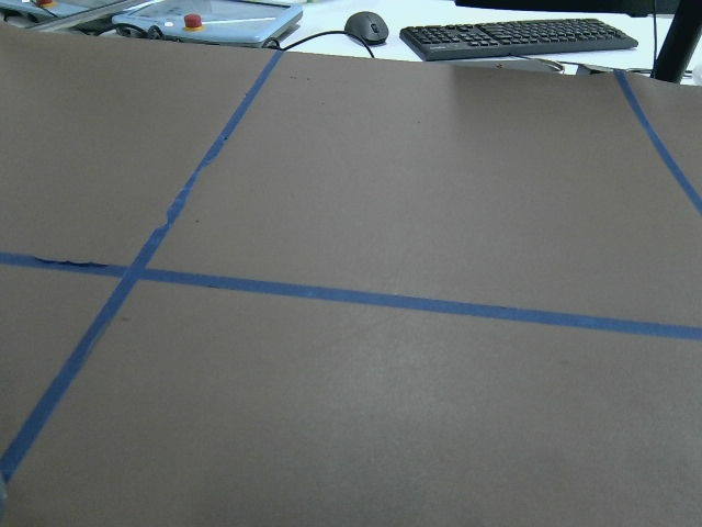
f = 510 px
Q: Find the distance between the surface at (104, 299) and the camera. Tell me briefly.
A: The camera is separated from the surface at (104, 299) by 30.2 centimetres.
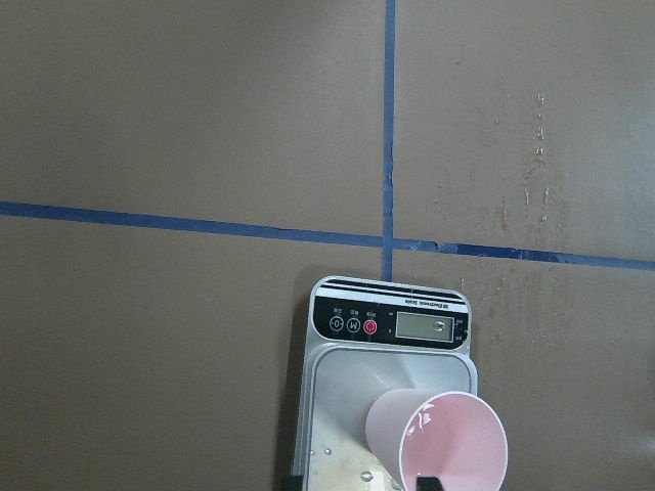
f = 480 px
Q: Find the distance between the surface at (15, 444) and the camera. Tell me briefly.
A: The camera is separated from the surface at (15, 444) by 32.9 centimetres.
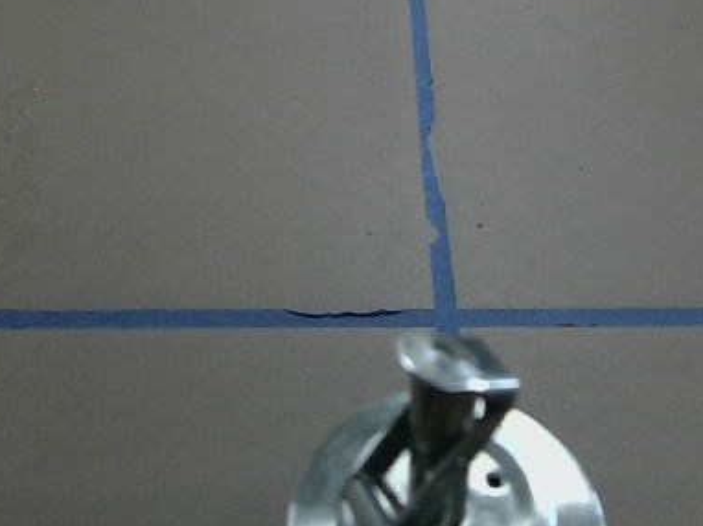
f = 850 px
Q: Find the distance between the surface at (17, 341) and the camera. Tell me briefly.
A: The camera is separated from the surface at (17, 341) by 36.7 centimetres.
